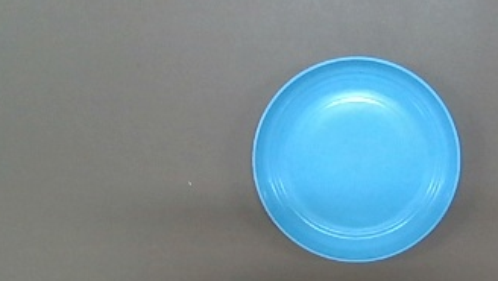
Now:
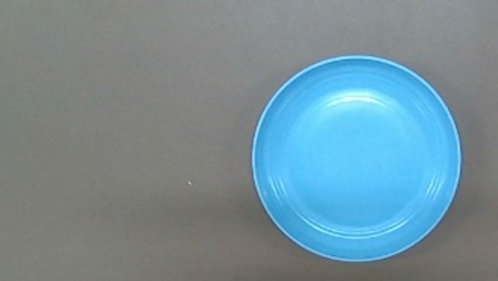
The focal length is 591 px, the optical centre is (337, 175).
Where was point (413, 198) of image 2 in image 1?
[413, 198]
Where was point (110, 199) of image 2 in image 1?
[110, 200]
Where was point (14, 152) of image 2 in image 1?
[15, 153]
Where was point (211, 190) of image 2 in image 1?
[212, 191]
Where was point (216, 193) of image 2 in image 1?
[216, 194]
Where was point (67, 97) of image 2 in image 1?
[68, 99]
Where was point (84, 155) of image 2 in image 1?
[84, 156]
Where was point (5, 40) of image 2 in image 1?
[6, 41]
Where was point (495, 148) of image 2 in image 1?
[495, 149]
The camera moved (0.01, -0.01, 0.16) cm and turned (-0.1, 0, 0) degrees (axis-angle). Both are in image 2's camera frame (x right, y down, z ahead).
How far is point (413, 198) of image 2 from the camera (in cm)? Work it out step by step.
Match in image 1: (413, 198)
Lens distortion: small
Corrected for the turn = (413, 198) rotated by (0.1, 0, 0) degrees = (413, 197)
Parallax in y = 197 − 198 = -1 px, too small to triangulate
Depth by eye ≈ 57.7 cm
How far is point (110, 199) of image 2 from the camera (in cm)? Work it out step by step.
Match in image 1: (110, 200)
Lens distortion: small
Corrected for the turn = (110, 200) rotated by (0.1, 0, 0) degrees = (110, 199)
Parallax in x = 110 − 110 = 0 px, too small to triangulate
Depth by eye ≈ 59.0 cm
